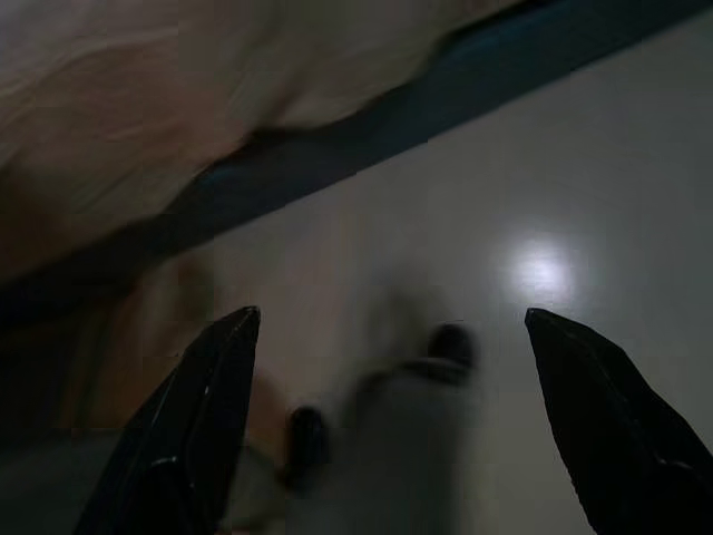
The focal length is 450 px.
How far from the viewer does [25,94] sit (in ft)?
1.09

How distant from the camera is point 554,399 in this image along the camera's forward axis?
0.10 metres

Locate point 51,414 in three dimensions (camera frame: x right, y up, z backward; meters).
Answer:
(-0.579, -0.288, -0.853)

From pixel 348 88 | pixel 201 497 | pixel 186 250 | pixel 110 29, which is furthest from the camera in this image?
pixel 186 250

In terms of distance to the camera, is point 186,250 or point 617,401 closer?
point 617,401

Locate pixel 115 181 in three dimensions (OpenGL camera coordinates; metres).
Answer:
(-0.248, 0.083, -0.461)

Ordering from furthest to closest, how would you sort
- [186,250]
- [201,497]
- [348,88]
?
1. [186,250]
2. [348,88]
3. [201,497]

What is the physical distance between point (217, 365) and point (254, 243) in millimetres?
745

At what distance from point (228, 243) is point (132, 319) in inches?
9.30

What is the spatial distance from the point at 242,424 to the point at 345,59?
395 mm

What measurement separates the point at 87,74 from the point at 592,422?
0.39 metres

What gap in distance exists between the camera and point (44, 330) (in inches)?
35.27

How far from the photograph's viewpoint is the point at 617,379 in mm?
79

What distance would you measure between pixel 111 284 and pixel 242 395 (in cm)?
84.4

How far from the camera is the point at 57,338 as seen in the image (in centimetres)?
87.9

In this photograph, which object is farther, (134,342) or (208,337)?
(134,342)

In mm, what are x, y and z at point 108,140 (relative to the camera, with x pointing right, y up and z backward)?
(-221, 108, -401)

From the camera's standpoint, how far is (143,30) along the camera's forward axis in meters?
0.32

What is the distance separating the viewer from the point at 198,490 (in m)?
0.07

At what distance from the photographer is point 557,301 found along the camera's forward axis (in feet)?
1.87

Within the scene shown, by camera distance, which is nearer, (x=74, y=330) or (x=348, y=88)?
(x=348, y=88)

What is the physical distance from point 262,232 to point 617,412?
0.77 metres

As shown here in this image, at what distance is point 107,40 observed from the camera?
316 millimetres
